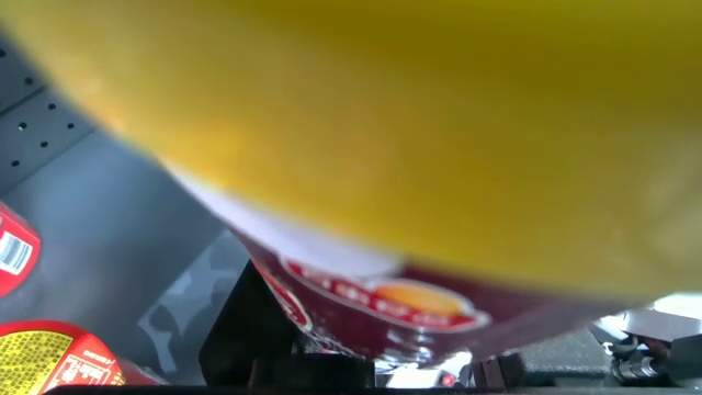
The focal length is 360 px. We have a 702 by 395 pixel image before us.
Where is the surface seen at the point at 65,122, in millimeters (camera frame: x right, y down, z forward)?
(-244, -69, 306)

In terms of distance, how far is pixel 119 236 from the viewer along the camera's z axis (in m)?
0.280

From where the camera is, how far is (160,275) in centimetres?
26.5

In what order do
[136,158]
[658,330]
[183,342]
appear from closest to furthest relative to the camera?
[183,342], [136,158], [658,330]

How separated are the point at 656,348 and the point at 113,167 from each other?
56.5 cm

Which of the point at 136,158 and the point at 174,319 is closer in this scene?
the point at 174,319

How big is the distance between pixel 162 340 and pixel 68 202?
14.8cm

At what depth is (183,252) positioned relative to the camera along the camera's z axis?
0.900ft

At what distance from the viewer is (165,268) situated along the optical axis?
10.57 inches

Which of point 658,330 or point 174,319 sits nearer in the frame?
point 174,319

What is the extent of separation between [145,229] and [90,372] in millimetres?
155

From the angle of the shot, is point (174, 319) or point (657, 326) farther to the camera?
point (657, 326)

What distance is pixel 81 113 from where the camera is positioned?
31.3 cm

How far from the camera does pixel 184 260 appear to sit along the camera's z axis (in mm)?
272

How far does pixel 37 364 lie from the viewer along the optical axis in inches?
5.74

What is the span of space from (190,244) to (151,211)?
0.046 metres

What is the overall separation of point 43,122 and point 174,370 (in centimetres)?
23.0

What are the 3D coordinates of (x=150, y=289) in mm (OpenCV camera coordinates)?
(-145, 63, 261)

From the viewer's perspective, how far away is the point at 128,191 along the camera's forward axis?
0.298 meters

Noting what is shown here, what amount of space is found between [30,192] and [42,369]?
221 millimetres

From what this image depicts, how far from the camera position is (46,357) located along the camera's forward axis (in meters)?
0.147

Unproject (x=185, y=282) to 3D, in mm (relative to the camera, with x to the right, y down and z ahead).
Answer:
(-120, 59, 263)

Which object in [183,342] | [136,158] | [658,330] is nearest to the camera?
[183,342]
